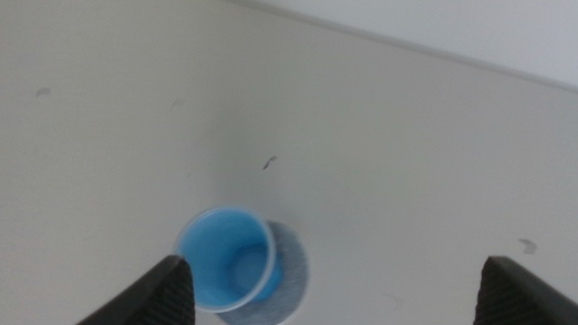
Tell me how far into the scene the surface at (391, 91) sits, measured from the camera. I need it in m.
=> I'd say 0.425 meters.
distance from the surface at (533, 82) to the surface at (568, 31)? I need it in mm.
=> About 73 millimeters apart.
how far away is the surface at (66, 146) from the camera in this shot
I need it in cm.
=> Somewhere near 48.9 centimeters.
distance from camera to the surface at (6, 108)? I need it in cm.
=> Depth: 52.2 centimeters.
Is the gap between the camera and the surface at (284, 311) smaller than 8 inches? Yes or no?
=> no
